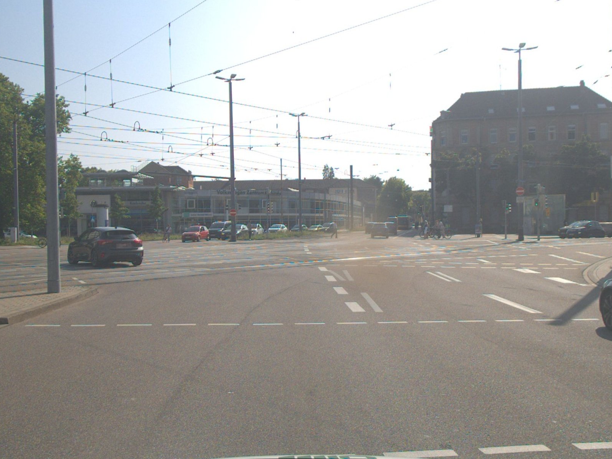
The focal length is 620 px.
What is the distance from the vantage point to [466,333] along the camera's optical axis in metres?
9.15

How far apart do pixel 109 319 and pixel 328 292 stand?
19.7 ft

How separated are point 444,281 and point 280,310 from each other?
712 centimetres

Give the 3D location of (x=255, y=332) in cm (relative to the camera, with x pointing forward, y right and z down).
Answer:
(922, -75, 146)

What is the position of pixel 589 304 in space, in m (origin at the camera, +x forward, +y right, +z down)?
(12.78, 5.81, 1.47)

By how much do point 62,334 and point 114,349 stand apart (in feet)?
4.86

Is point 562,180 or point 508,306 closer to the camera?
point 508,306

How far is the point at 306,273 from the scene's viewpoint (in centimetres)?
1891

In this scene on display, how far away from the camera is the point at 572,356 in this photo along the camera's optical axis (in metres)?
7.53

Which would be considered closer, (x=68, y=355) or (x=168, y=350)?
(x=68, y=355)

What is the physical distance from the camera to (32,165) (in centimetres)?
6877

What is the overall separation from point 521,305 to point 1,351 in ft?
30.8

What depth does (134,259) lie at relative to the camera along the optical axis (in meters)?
22.6

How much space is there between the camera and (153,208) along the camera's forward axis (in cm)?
7936

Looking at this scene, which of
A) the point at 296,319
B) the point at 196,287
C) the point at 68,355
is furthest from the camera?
the point at 196,287

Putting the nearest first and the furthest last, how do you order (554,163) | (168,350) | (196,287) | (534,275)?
(168,350) → (196,287) → (534,275) → (554,163)

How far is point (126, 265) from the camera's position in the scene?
23.2 m

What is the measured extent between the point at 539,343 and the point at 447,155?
7408 cm

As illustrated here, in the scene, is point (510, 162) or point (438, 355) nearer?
point (438, 355)

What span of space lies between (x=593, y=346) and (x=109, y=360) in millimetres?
6166

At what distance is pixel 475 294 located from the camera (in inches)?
566

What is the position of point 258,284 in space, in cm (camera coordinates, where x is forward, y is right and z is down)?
(1617, -125, 136)

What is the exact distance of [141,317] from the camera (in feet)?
33.8
